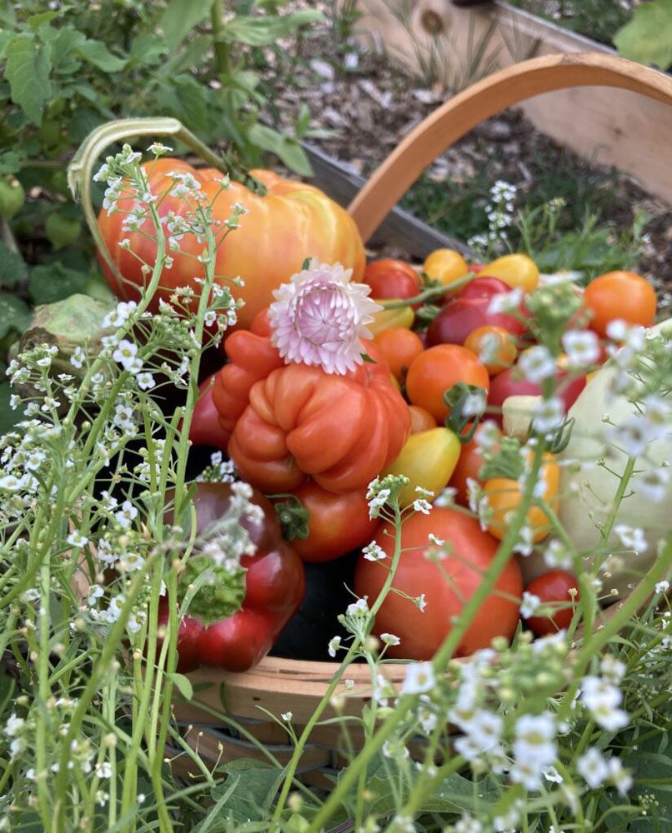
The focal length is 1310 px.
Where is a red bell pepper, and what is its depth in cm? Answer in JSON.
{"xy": [258, 590], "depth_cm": 54.2}
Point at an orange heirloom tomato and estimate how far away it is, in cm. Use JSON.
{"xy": [246, 246], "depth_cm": 62.7}
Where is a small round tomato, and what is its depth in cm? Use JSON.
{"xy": [439, 585], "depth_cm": 56.0}
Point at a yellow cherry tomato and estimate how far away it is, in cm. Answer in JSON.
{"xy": [513, 497], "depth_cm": 57.0}
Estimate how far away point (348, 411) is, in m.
0.56
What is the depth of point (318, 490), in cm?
58.7
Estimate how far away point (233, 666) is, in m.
0.52
